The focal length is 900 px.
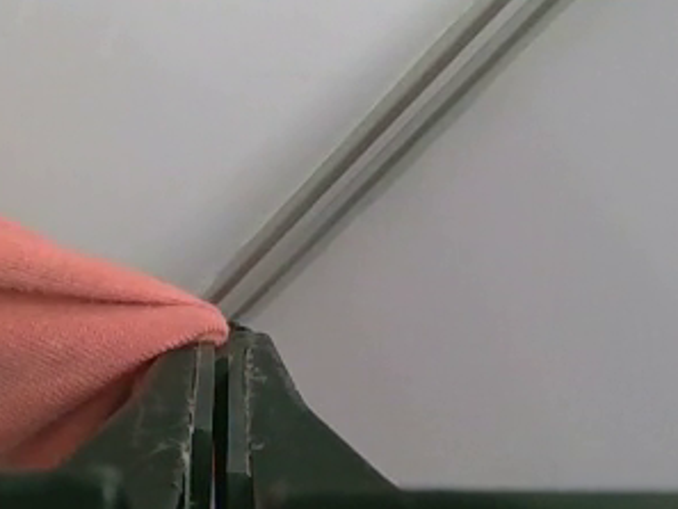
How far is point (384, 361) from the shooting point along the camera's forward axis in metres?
0.57

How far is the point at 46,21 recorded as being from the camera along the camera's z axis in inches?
16.94

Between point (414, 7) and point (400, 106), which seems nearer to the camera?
point (414, 7)

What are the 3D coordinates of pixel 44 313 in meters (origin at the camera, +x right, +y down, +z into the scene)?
(-0.045, 0.009, 0.134)

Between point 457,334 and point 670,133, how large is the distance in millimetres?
161

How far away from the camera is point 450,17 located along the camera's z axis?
53.4cm

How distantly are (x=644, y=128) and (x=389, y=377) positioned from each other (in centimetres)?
21.1

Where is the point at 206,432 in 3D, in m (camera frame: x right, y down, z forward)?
(-0.014, 0.019, 0.094)

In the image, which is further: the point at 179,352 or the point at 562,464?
the point at 562,464

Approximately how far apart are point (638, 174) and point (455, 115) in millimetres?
127

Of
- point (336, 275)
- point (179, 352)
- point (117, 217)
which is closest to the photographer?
point (179, 352)

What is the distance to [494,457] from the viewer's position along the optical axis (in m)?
0.51

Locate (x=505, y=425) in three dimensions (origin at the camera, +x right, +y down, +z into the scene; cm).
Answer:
(9.0, 9.4, 50.5)

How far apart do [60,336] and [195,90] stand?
15.28 inches

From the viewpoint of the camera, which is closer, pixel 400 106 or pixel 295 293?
pixel 400 106

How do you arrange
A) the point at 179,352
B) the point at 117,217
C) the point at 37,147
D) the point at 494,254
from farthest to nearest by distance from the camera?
the point at 117,217, the point at 494,254, the point at 37,147, the point at 179,352

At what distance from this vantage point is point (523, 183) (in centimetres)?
52.0

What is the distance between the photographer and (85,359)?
0.438 feet

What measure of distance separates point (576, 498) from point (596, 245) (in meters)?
0.46

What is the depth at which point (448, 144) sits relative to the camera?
22.13 inches

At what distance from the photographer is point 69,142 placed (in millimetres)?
501

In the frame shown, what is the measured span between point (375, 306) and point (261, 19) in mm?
203

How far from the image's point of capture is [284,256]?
2.055 ft
